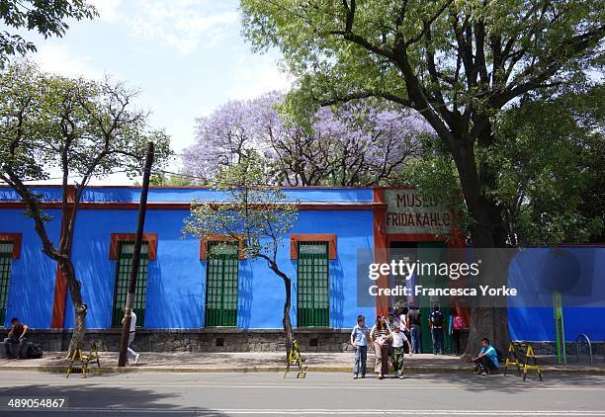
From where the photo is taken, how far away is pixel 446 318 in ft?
55.5

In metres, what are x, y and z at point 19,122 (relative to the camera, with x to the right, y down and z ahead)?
(-8.34, -2.55, 14.45)

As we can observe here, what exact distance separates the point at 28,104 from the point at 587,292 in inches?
730

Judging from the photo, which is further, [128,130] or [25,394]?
[128,130]

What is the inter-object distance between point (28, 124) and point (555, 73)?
15167 millimetres

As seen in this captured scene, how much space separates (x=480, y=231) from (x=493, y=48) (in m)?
5.50

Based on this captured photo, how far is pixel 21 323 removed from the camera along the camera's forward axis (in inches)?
649

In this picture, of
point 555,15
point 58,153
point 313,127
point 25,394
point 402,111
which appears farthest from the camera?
point 313,127

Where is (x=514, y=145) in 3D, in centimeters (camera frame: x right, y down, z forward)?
(584, -173, 1352)

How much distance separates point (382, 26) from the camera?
41.1ft

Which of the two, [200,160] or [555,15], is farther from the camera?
[200,160]

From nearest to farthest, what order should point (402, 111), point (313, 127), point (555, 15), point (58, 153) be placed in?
point (555, 15)
point (58, 153)
point (402, 111)
point (313, 127)

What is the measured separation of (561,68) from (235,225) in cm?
1020

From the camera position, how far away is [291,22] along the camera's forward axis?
42.4ft

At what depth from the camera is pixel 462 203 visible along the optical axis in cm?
1552

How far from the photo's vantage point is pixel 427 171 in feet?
50.7

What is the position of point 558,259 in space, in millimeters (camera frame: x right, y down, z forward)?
(8634, 1720, 16578)

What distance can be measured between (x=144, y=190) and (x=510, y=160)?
10.4 metres

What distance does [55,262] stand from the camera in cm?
1714

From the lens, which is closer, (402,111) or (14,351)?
(14,351)

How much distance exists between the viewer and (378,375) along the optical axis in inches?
504

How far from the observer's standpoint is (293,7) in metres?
12.8

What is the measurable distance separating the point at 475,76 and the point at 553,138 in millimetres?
2945
